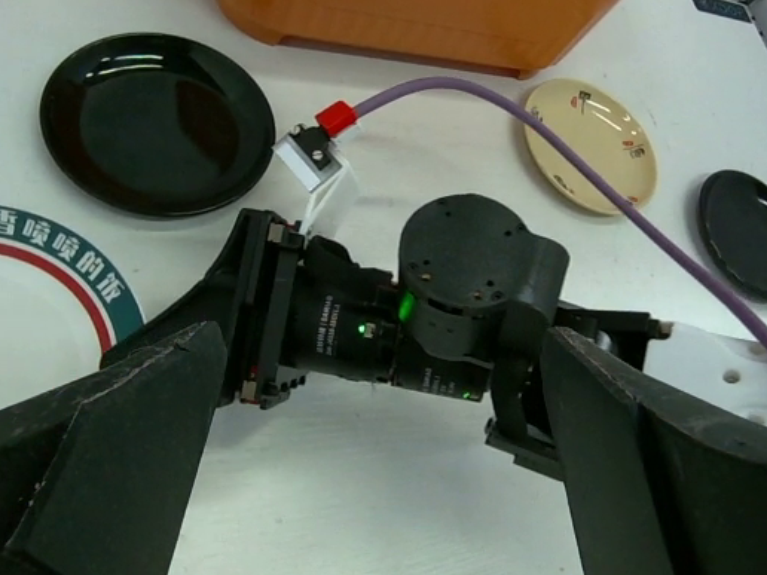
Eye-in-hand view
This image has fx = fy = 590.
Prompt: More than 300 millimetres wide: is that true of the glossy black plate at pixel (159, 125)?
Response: no

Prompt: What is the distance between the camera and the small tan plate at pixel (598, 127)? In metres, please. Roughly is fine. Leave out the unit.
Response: 0.58

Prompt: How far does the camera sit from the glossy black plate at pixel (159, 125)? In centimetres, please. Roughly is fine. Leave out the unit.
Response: 41

